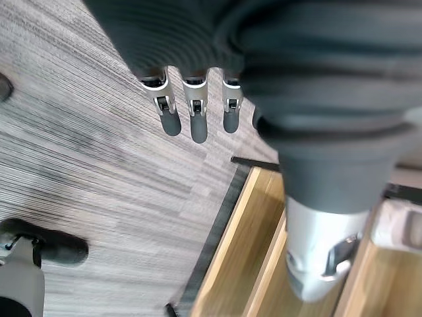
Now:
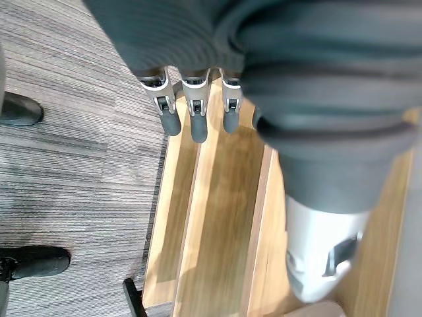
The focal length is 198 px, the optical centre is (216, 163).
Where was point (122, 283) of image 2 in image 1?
[163, 308]
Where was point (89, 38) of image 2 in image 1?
hidden
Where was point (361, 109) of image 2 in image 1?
on the gripper
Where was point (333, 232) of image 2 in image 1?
on the gripper
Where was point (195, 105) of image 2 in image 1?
on the gripper
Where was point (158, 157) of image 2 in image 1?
[218, 204]
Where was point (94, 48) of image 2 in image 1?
hidden
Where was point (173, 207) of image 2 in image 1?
[227, 253]
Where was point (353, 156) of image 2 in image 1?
on the gripper
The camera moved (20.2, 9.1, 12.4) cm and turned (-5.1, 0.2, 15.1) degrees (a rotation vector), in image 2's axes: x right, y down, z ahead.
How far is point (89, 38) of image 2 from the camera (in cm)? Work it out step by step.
In image 1: hidden, so can't triangulate
Estimated depth ~ 47.6 cm
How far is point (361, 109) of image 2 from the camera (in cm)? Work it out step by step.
In image 1: it moves with the camera, so can't triangulate
Estimated depth ~ 4.6 cm
